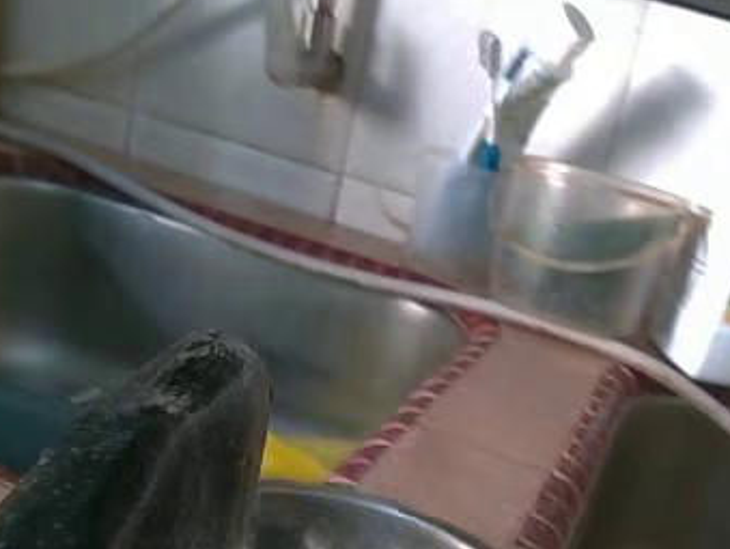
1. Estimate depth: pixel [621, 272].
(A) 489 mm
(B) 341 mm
A
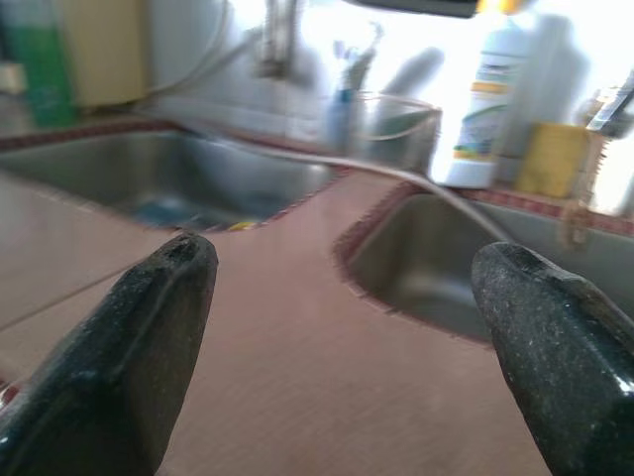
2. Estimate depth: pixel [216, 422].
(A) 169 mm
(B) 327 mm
A
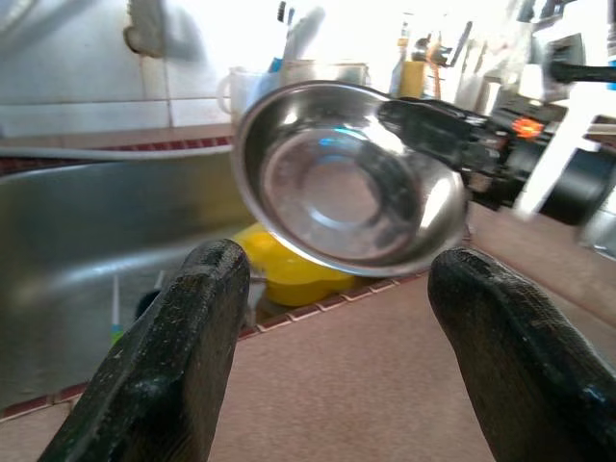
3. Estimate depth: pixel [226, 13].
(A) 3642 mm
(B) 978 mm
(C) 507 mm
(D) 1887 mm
C
